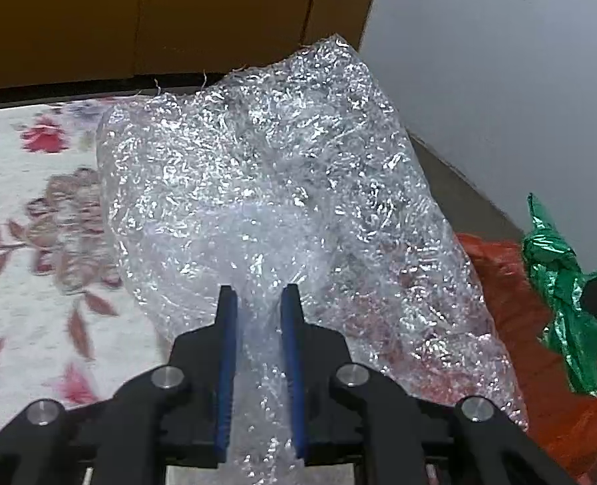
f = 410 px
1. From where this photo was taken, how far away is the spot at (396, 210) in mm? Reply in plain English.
The camera is 142 mm from the spot at (396, 210).
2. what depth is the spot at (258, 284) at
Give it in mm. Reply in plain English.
I'd say 124 mm.
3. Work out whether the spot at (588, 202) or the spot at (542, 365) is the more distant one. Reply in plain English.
It would be the spot at (588, 202).
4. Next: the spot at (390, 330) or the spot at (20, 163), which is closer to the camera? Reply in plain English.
The spot at (390, 330) is closest.
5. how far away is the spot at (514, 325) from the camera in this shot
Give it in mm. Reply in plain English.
That's 413 mm.
